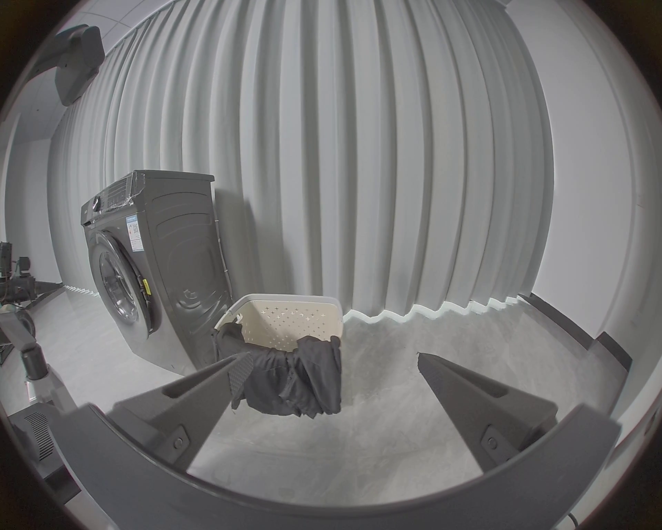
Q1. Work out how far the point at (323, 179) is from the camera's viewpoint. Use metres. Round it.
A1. about 0.85m

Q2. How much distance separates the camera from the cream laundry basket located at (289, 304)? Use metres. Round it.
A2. about 0.67m

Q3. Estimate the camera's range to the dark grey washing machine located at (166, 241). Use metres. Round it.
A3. about 0.46m

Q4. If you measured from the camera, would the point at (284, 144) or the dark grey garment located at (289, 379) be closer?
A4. the dark grey garment located at (289, 379)

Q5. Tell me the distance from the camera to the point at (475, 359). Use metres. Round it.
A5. about 0.68m

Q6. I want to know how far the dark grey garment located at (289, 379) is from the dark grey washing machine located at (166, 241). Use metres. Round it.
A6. about 0.58m

